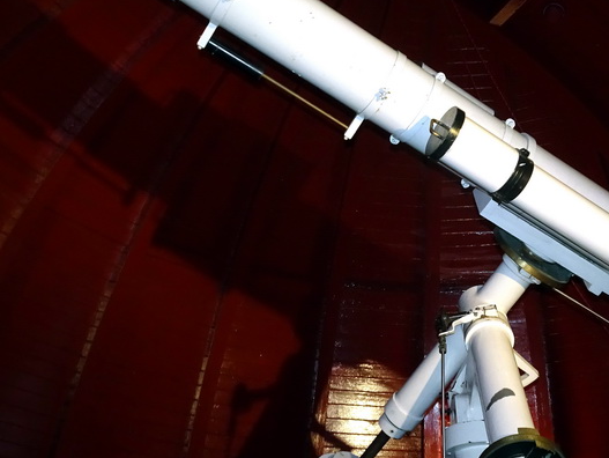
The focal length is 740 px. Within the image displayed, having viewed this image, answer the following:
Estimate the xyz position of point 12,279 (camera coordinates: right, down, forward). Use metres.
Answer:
(-2.53, 0.42, 6.92)

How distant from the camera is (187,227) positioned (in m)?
7.83

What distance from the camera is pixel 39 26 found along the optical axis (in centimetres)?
683

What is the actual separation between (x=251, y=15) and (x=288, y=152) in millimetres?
4235

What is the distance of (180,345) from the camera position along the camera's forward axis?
24.8ft

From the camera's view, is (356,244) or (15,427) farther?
(356,244)

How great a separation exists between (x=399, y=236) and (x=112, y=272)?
9.86 feet

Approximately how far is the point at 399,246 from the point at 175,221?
7.92 ft

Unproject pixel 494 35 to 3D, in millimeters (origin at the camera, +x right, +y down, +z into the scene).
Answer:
(2020, -2071, 7573)

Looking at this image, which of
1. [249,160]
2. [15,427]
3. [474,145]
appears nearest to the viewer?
[474,145]

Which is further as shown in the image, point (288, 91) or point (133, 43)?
point (133, 43)

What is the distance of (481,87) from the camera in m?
8.06

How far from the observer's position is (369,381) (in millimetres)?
7777

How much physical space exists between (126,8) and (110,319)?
2991mm

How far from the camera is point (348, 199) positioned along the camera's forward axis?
8.24 meters

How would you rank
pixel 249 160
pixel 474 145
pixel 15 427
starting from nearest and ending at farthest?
1. pixel 474 145
2. pixel 15 427
3. pixel 249 160

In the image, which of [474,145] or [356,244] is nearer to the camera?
[474,145]

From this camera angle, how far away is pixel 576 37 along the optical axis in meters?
7.49

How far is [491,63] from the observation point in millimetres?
8002

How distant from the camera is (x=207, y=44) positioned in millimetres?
4115

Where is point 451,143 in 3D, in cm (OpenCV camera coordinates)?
(81, -47, 399)

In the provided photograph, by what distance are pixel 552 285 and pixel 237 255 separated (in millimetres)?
4069

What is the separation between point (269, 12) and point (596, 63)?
4.88 m
